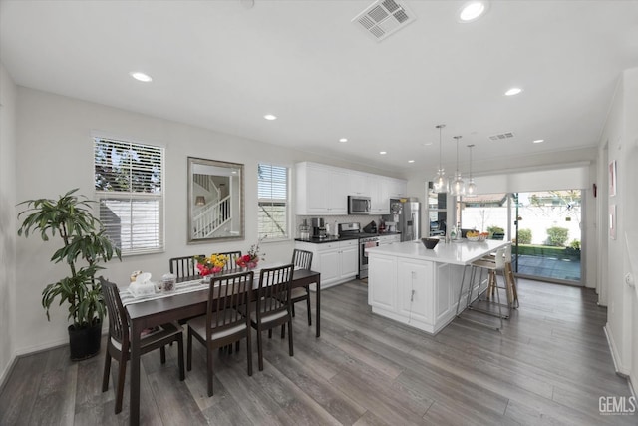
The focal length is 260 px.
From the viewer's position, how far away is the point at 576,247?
511cm

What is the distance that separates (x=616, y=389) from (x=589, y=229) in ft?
13.2

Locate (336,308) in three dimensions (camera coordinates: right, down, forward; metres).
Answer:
(0.26, 1.43, 3.83)

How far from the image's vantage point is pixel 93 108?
295 cm

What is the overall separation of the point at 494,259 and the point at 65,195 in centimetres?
538

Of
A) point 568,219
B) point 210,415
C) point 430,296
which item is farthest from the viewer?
point 568,219

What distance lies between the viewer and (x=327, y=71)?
90.7 inches

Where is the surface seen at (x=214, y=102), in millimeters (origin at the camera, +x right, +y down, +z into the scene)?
(-1201, -1276, 2953)

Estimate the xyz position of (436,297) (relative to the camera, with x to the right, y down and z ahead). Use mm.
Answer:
(1383, 1000, 3023)

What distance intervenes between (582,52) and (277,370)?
366 cm

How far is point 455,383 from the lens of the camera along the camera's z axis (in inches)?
85.2

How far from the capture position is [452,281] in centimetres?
340

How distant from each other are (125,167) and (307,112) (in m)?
2.37

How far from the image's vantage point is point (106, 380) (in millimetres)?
2074

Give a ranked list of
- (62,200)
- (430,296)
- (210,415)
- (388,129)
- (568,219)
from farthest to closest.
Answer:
(568,219), (388,129), (430,296), (62,200), (210,415)

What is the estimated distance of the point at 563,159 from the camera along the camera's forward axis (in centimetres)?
500

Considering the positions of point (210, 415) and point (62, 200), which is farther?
point (62, 200)

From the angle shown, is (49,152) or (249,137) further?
(249,137)

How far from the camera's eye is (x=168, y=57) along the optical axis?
2104 mm

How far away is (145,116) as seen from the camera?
3.29 meters

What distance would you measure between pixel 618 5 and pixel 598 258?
14.7 feet

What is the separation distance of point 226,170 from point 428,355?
366 cm

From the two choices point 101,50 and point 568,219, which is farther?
point 568,219
